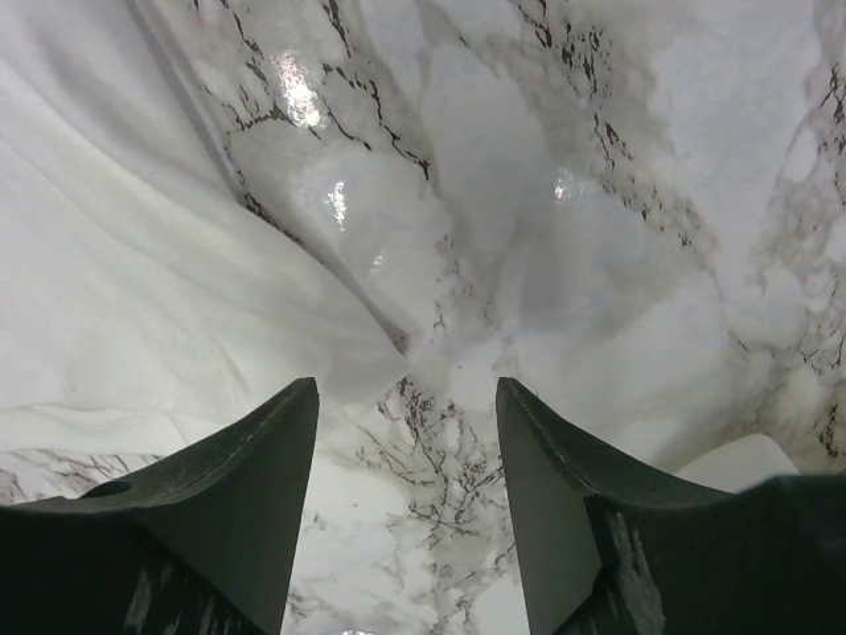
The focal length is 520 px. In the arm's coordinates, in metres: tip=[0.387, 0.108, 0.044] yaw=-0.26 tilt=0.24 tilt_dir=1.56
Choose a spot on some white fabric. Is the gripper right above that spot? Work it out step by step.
White fabric: pixel (160, 311)
Spot straight below the gripper: (412, 329)
Gap right in the image ≈ -0.084 m
Gap up in the image ≈ 0.005 m
Image right, in the arm's axes = (cos(yaw), sin(yaw)) = (cos(-0.26), sin(-0.26)) = (0.966, -0.257)
Image up, in the arm's axes = (-sin(yaw), cos(yaw)) = (0.257, 0.966)
Move = gap right × image right + gap up × image up = -0.084 × (0.966, -0.257) + 0.005 × (0.257, 0.966) = (-0.080, 0.026) m
Goal = tip + move = (0.387, 0.108) + (-0.080, 0.026) = (0.307, 0.134) m
Length of the move = √((-0.080)² + 0.026²) = 0.084 m
Lined up (within 0.02 m)? 0.084 ≥ 0.02, so no
